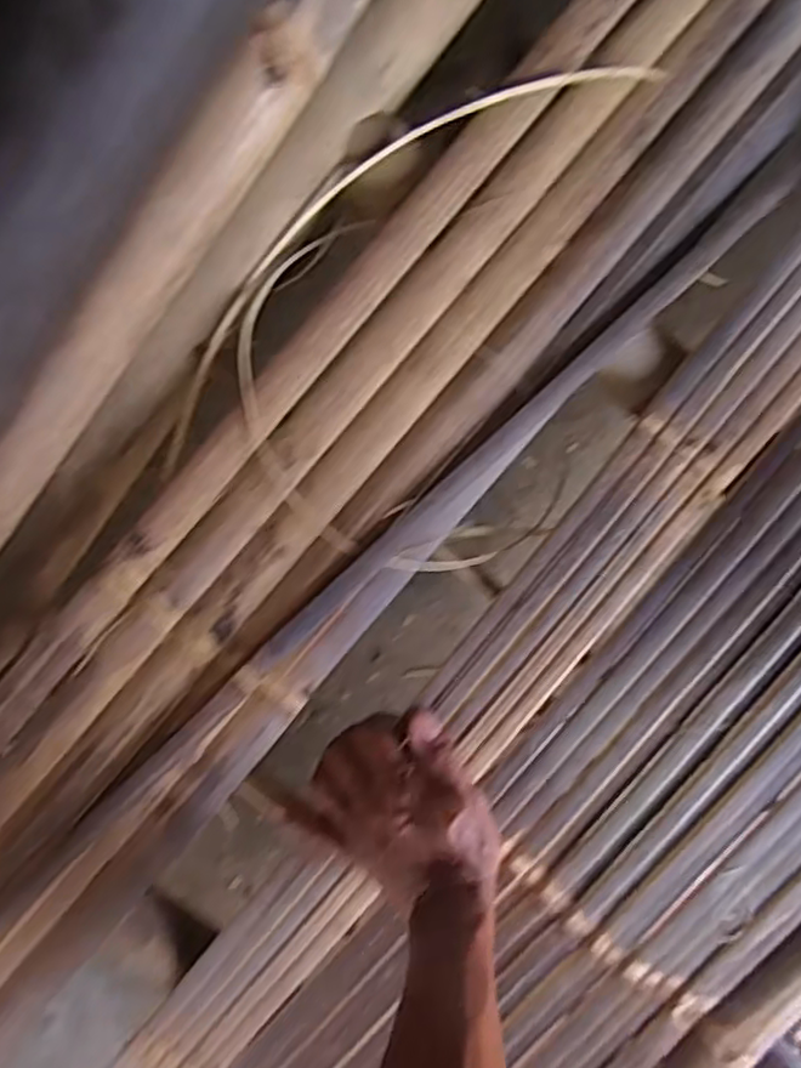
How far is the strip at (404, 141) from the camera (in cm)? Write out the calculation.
Edges: (639, 64), (321, 540)
Actual size: about 34.7 cm
Size in pixels = sqrt((639 - 321)^2 + (540 - 64)^2) = 572 px
Focal length: about 770 px
Distance = focal length * actual size / size in pixels = 770 * 34.7 / 572 = 46.7 cm
